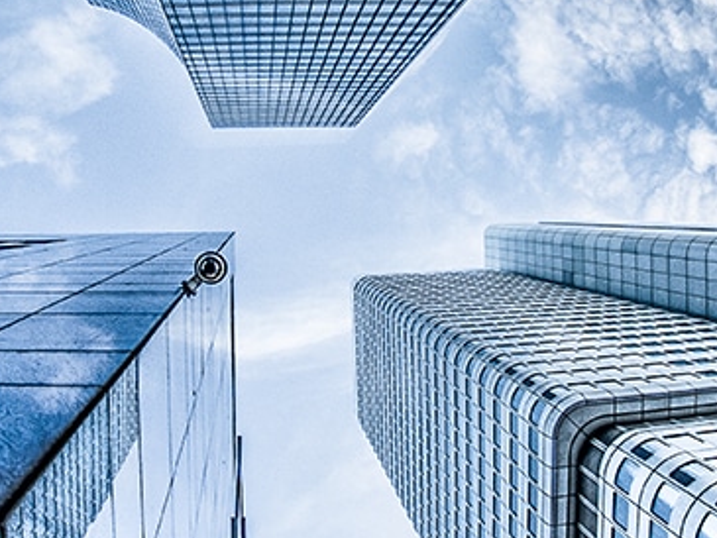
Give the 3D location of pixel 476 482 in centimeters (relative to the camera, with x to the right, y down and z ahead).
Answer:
(688, 1337, 5504)

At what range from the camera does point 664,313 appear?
67.3m

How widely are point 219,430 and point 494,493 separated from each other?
37.9 meters

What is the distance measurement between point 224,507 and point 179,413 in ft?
23.0

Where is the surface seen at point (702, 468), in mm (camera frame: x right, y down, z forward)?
(12179, 7103, 32510)

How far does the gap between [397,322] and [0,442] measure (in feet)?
242

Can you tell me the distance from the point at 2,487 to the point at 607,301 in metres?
74.1

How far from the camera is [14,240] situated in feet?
88.8

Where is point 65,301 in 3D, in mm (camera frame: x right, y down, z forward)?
(-3812, 375, 10052)

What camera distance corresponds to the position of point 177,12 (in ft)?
211

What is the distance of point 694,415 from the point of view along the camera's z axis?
4165 cm

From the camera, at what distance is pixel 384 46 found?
7856 centimetres

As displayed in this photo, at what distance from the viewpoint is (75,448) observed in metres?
5.49

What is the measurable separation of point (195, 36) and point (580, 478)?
50.0m

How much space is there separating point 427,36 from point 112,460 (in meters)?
74.6

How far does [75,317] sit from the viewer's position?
900cm

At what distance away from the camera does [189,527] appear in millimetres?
10729

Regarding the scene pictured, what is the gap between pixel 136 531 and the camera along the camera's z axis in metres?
7.25
